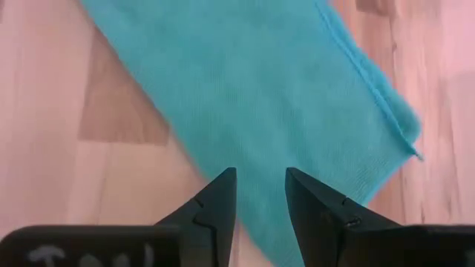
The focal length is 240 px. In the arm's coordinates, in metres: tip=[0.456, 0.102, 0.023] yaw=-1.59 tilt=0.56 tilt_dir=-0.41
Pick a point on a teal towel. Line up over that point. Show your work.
Teal towel: pixel (252, 96)
Going straight down, the gripper lands at: (242, 174)
Gap right in the picture ≈ 0.007 m
Gap up in the picture ≈ 0.049 m
Picture right, in the arm's axes = (cos(yaw), sin(yaw)) = (cos(-1.59), sin(-1.59)) = (-0.019, -1.000)
Picture up, in the arm's axes = (-sin(yaw), cos(yaw)) = (1.000, -0.019)
Move = gap right · picture right + gap up · picture up = 0.007 · (-0.019, -1.000) + 0.049 · (1.000, -0.019) = (0.049, -0.008) m
New position = tip + move = (0.456, 0.102) + (0.049, -0.008) = (0.505, 0.094) m
Distance to move = √(0.049² + (-0.008)²) = 0.050 m
Lined up already (within 0.02 m)? 0.050 ≥ 0.02, so no
